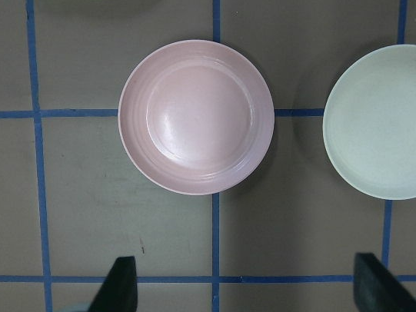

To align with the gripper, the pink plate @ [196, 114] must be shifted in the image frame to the right.
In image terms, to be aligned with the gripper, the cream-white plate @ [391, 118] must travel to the left.
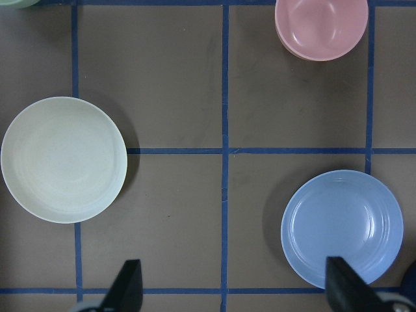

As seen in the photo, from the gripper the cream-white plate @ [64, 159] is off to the left.
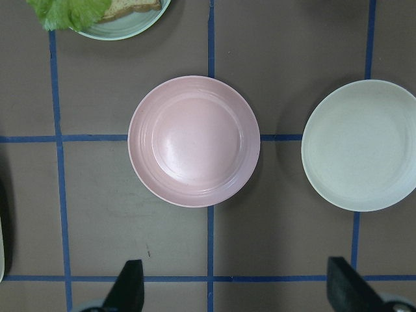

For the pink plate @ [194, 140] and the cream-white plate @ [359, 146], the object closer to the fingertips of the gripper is the pink plate.
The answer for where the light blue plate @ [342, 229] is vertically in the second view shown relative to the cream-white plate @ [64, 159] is down.
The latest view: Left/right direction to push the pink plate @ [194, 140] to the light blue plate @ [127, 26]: left.
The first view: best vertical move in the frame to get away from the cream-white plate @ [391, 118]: down
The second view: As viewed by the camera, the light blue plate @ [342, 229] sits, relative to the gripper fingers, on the right.
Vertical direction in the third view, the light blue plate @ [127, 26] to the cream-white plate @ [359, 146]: down.
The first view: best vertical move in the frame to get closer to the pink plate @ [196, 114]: up
